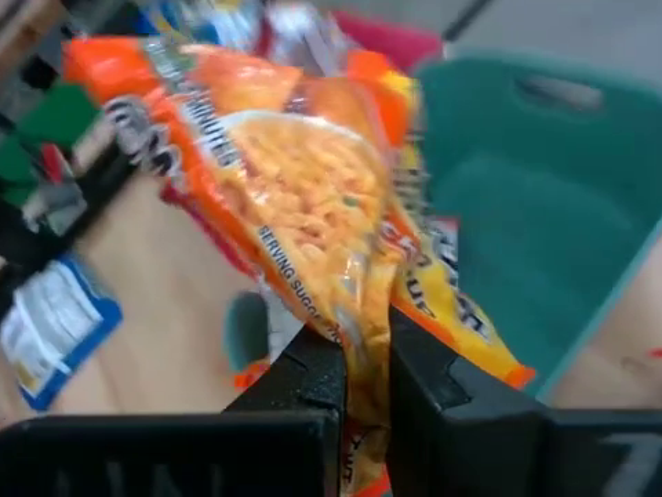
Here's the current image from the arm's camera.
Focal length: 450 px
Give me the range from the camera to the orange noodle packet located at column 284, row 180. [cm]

9.7

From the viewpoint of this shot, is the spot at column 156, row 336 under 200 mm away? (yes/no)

no

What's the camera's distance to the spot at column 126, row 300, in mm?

419

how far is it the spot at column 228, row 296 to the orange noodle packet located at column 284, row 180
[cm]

27.3

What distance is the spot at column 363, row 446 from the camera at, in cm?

8.7

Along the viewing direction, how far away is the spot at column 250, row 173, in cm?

9.7

